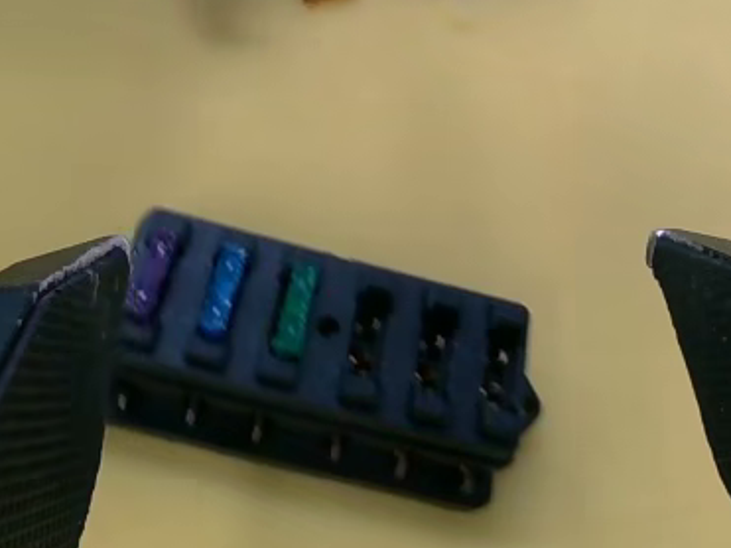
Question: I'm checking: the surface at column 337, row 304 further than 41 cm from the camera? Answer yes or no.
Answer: no

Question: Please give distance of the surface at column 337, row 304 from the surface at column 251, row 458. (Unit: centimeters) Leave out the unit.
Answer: 4.0

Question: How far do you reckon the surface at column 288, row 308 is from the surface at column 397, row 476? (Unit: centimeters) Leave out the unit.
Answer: 4.4

